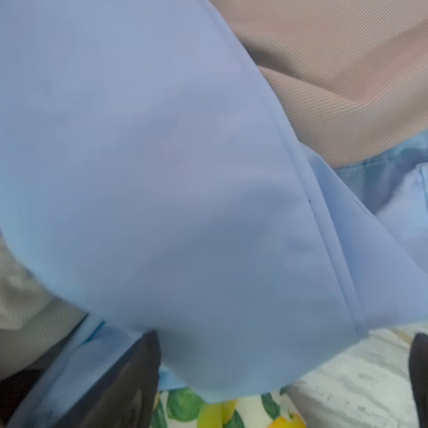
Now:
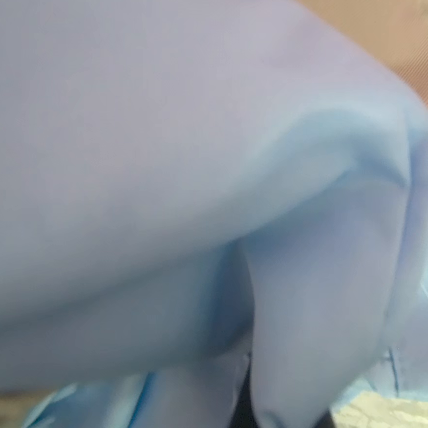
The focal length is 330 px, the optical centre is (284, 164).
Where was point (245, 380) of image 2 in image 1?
moved
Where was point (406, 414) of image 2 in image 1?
out of view
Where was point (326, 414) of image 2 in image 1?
on the gripper
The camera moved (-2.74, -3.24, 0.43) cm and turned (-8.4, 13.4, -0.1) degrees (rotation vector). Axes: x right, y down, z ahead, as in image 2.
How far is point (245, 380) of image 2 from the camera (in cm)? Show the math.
In image 1: it moved, so can't triangulate
Depth ≈ 7.9 cm
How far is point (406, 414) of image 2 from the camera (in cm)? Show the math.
In image 1: out of view, so can't triangulate
Depth ≈ 15.7 cm
